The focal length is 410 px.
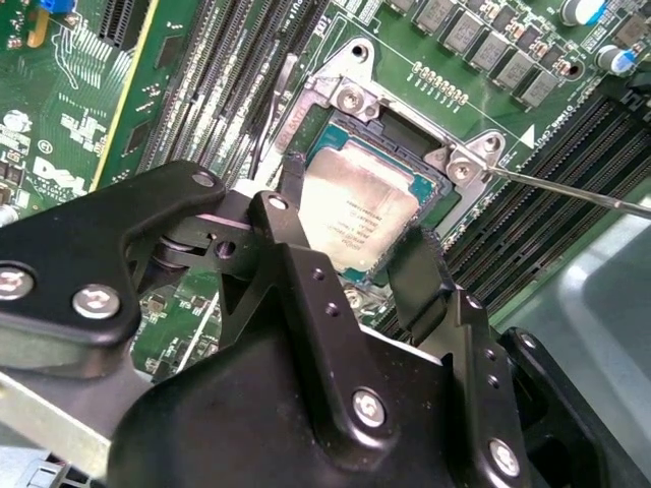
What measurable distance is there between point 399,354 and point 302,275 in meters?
0.027

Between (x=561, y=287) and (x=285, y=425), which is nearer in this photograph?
(x=285, y=425)

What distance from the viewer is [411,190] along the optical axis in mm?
146

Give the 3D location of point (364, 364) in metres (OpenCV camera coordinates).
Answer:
(0.007, 0.021, 0.070)

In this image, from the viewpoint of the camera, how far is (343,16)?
12.3 cm

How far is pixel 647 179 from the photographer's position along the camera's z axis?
0.144 metres

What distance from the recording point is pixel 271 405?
6.3cm

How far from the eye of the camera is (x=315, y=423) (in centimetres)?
6.2

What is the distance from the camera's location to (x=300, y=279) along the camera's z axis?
80 mm

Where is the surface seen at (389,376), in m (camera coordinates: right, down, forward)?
(0.013, 0.026, 0.079)

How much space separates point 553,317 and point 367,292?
0.076m

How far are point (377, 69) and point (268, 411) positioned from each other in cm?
11.0

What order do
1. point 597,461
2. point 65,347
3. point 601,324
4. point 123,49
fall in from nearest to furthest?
point 65,347, point 597,461, point 123,49, point 601,324

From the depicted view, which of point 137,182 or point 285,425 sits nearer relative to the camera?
point 285,425

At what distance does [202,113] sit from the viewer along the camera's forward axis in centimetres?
13.7

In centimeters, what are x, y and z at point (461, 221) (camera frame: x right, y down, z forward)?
(5.4, -0.8, 15.8)

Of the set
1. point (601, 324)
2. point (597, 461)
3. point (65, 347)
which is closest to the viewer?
point (65, 347)

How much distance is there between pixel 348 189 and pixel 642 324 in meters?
0.110

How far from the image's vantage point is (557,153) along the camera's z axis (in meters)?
0.138

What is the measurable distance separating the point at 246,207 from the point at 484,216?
9.3 centimetres

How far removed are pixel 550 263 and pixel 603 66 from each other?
7.6 centimetres

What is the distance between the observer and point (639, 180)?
14.4 cm

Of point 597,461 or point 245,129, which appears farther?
point 245,129
